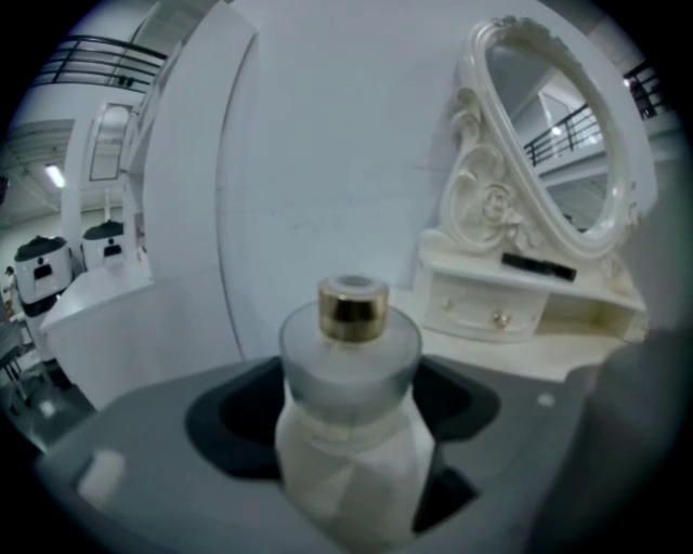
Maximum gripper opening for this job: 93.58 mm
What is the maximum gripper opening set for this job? The maximum gripper opening is 93.58 mm.
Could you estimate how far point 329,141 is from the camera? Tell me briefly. Somewhere near 30.6 centimeters.
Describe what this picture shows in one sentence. A fisheye view shows a frosted glass bottle with a gold-coloured collar in front of the camera, with a white ornate dressing table and mirror to the right and some white and black machines in the background to the left.
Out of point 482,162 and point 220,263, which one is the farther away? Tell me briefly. Point 220,263 is further.
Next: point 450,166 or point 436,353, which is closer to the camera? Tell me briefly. Point 436,353, I think.
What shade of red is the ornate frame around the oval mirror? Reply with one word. White
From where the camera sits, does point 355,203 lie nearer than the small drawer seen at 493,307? No.
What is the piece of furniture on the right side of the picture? A dressing table with a mirror
